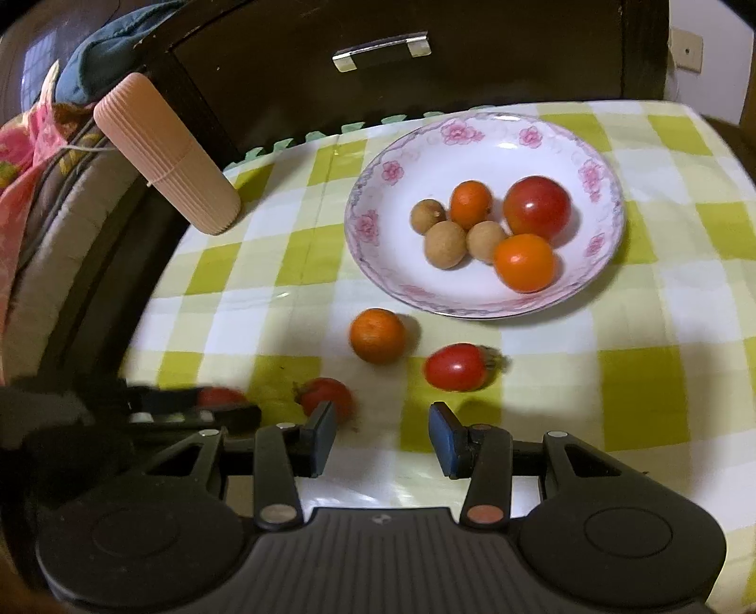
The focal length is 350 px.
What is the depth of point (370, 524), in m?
0.054
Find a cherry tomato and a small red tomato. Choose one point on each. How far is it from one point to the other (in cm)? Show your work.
Cherry tomato: at (458, 367), depth ≈ 17.4 cm
Small red tomato: at (536, 205), depth ≈ 17.2 cm
Difference across the image ≈ 9.9 cm
Depth difference = 17.4 - 17.2 = 0.2 cm
Total distance = sqrt(difference across the image^2 + depth difference^2) = sqrt(9.9^2 + 0.2^2) = 9.9 cm
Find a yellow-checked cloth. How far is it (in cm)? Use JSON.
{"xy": [644, 365], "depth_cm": 15.6}
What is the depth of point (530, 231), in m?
0.178
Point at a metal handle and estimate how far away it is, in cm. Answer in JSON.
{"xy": [408, 46], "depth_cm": 23.1}
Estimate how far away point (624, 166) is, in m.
0.207
